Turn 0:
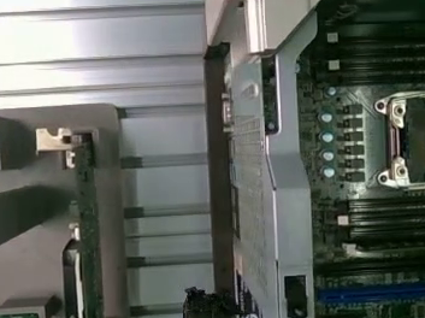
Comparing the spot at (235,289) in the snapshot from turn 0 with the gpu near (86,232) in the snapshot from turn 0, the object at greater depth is the spot at (235,289) in the snapshot from turn 0.
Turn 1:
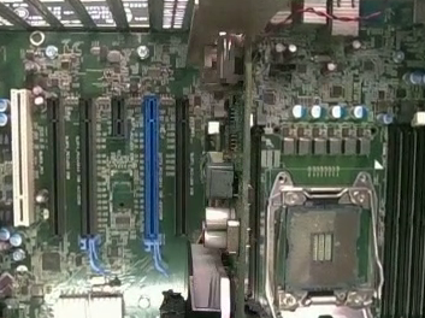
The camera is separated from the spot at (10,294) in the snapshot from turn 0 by 36.4 cm.
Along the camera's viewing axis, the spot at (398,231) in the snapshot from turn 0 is 37.2 cm out.
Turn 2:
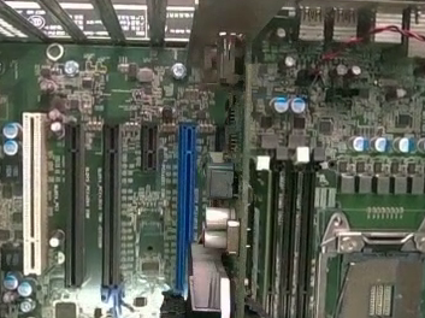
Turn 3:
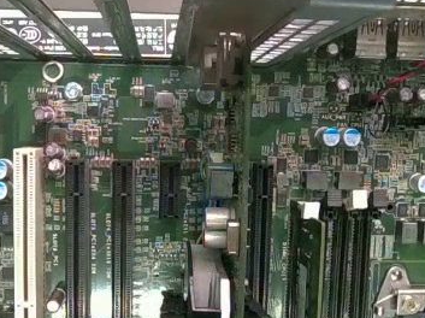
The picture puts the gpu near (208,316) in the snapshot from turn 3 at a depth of 12.7 cm.
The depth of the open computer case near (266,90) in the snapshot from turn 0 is 22.9 cm.
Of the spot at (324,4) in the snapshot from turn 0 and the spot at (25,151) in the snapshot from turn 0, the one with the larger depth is the spot at (25,151) in the snapshot from turn 0.
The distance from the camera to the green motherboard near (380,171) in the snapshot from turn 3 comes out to 22.3 cm.
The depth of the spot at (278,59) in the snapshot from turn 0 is 22.9 cm.
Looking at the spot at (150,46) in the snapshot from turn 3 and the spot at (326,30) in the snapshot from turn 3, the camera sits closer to the spot at (326,30) in the snapshot from turn 3.
